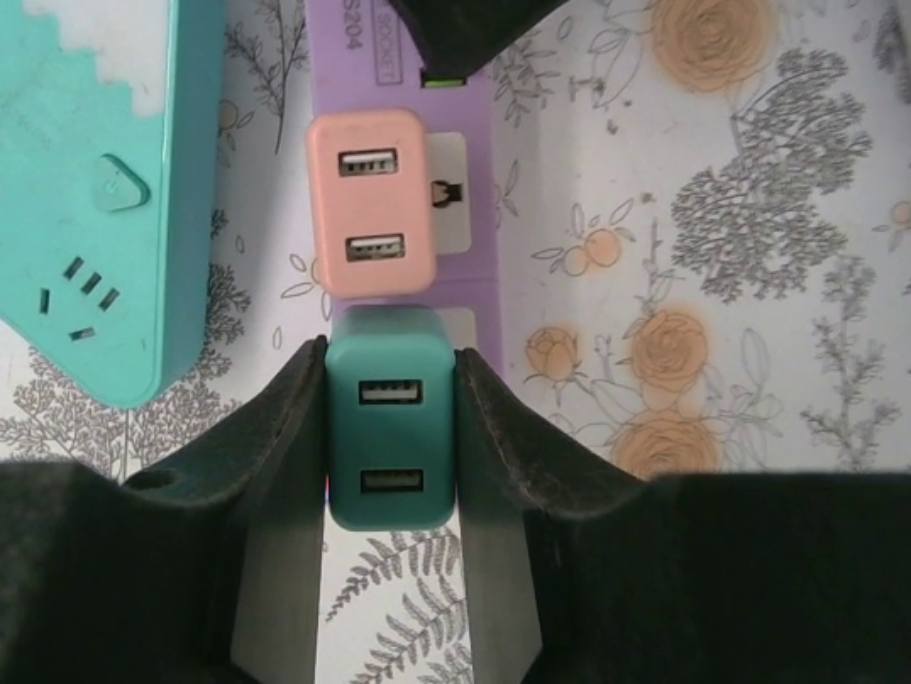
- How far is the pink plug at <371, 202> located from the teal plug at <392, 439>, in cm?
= 4.9
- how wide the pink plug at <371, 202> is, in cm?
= 2.5
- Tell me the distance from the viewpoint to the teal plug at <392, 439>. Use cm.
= 12.8
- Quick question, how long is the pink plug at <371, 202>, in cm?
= 3.9
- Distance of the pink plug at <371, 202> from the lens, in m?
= 0.141
